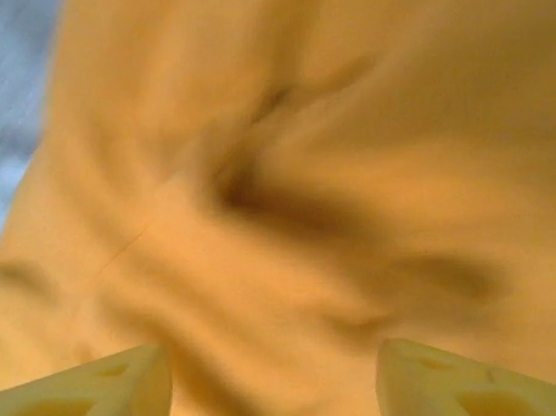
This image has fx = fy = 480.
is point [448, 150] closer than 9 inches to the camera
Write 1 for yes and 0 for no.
1
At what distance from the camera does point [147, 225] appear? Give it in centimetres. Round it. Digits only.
19
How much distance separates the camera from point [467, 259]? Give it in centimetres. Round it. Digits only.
14
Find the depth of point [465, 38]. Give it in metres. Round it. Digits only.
0.13
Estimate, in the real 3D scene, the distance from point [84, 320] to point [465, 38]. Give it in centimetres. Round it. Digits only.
19
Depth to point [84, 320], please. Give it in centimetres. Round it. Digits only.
21
